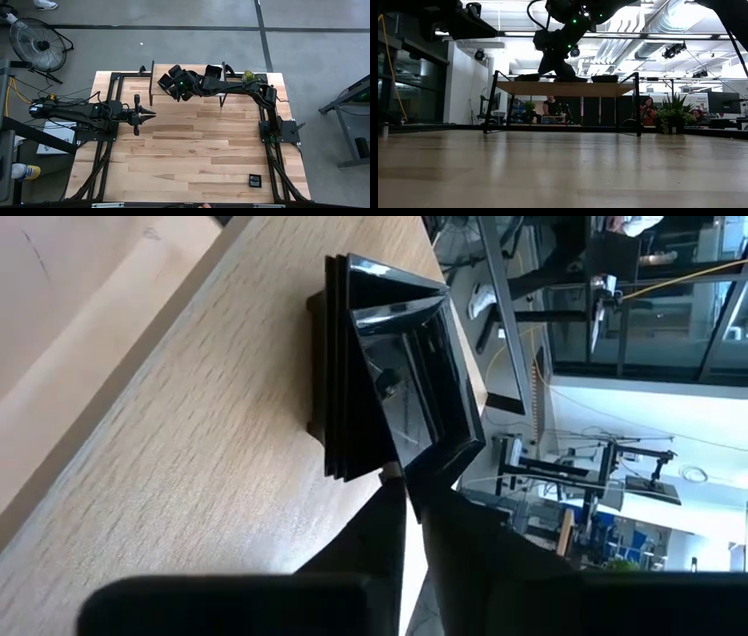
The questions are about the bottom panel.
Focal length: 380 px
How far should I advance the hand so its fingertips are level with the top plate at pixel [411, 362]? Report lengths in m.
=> 0.04
